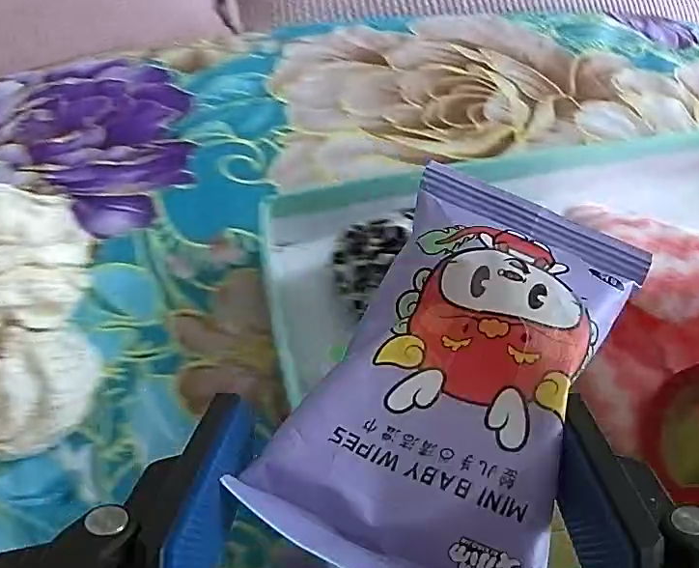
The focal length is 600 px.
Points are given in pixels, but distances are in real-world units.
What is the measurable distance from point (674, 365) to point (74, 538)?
0.203 metres

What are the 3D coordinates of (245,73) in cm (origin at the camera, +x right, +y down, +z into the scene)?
(-6.2, -12.2, 32.9)

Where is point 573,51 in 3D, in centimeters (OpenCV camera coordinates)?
(15.0, -15.6, 35.8)

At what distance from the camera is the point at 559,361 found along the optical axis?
11.2cm

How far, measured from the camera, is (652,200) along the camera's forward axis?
271 millimetres

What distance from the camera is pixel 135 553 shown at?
7.7 cm

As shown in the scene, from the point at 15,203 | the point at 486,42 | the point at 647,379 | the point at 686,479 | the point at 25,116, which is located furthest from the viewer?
the point at 486,42

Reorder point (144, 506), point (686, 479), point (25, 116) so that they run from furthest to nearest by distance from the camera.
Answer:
point (25, 116) → point (686, 479) → point (144, 506)

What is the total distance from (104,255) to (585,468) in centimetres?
22.6

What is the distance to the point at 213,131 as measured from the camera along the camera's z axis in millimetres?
299

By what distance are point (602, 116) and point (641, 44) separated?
0.110 m

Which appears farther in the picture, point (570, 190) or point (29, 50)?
point (29, 50)

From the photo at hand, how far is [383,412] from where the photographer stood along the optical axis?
111 mm

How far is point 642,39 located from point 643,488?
0.402 metres

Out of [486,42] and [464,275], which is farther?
[486,42]

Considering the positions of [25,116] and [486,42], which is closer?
[25,116]

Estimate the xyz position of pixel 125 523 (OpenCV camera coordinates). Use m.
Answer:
(-0.034, 0.036, 0.079)

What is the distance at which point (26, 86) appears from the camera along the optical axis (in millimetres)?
330

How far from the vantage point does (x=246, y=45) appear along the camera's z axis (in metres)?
0.352

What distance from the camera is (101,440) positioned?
0.679 feet

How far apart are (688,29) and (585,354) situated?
0.428m

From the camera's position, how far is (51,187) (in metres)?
0.276

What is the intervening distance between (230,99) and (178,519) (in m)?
0.273
